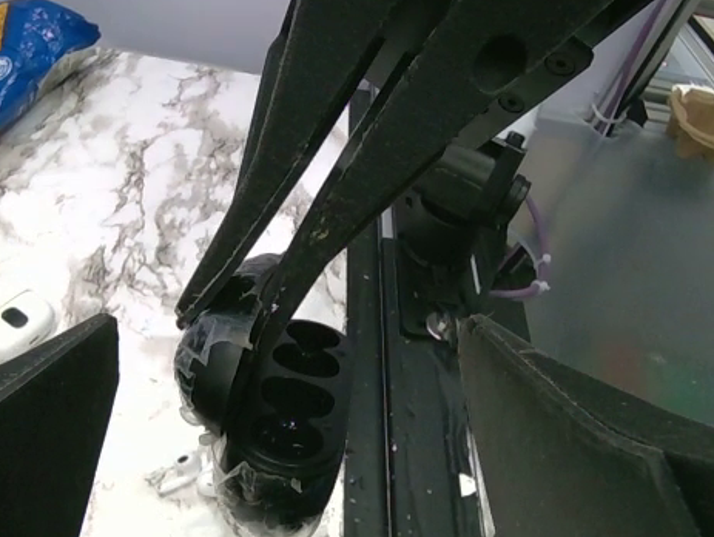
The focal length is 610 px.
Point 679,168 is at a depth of 30.1 inches.
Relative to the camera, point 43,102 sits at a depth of 23.0 inches.
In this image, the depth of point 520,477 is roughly 4.3 inches.
